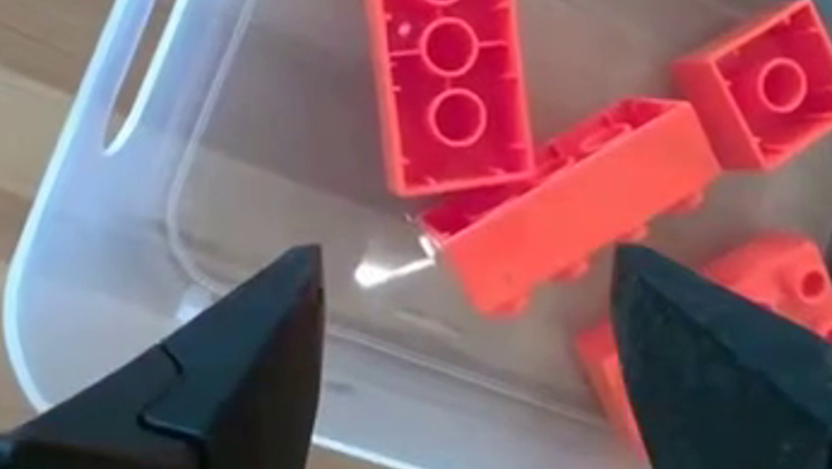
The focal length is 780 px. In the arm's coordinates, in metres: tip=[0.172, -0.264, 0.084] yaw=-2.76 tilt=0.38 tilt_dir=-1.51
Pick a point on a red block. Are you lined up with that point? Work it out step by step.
Red block: at (460, 145)
Going straight down, the gripper lands at: (394, 214)
Gap right in the image: about 0.011 m
Gap up in the image: about 0.018 m
Image right, in the arm's axes = (cos(yaw), sin(yaw)) = (cos(-2.76), sin(-2.76)) = (-0.928, -0.372)
Image up, in the arm's axes = (-sin(yaw), cos(yaw)) = (0.372, -0.928)
Move = gap right * image right + gap up * image up = 0.011 * (-0.928, -0.372) + 0.018 * (0.372, -0.928) = (-0.004, -0.021) m
Goal = tip + move = (0.172, -0.264) + (-0.004, -0.021) = (0.168, -0.285) m
Length of the move = sqrt((-0.004)^2 + (-0.021)^2) = 0.021 m
Lined up (within 0.02 m)? 0.021 >= 0.02, so no
